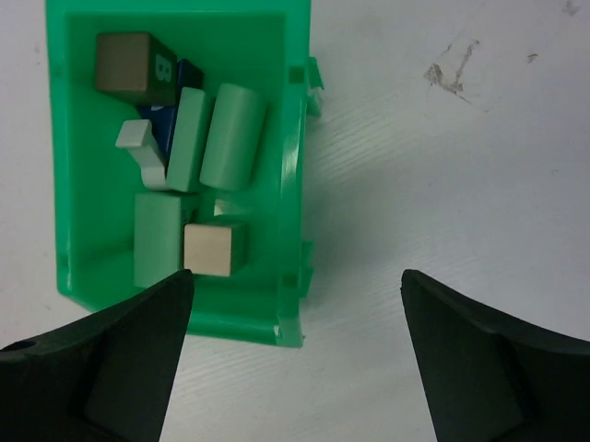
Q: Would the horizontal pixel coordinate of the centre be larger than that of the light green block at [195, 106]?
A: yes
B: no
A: A
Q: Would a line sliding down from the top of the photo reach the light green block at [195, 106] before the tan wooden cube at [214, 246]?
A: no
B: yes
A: B
